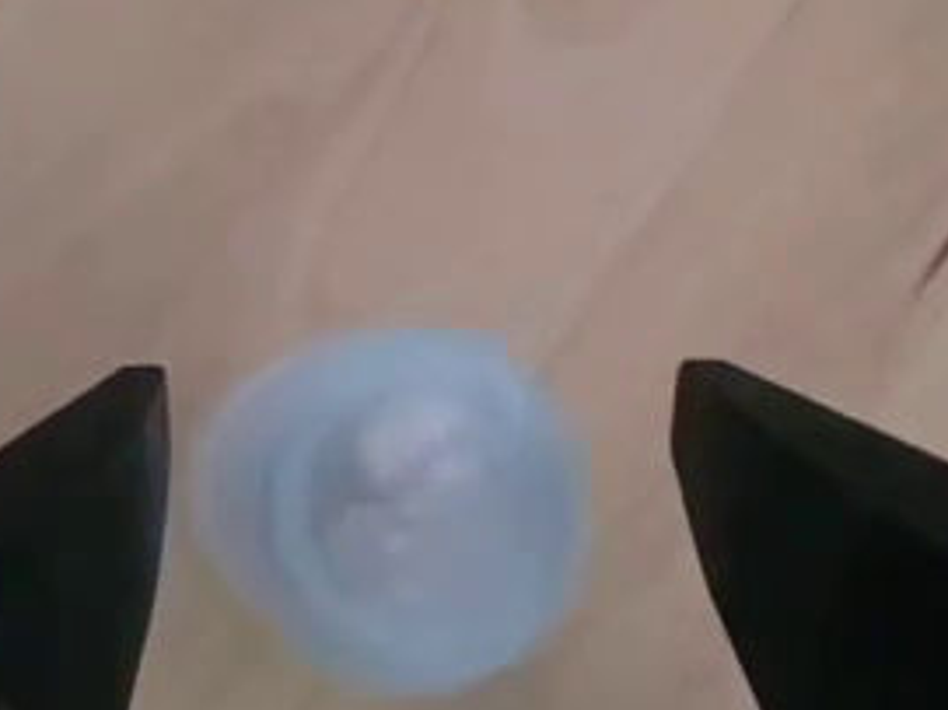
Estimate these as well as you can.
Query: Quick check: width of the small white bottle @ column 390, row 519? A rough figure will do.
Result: about 5 centimetres
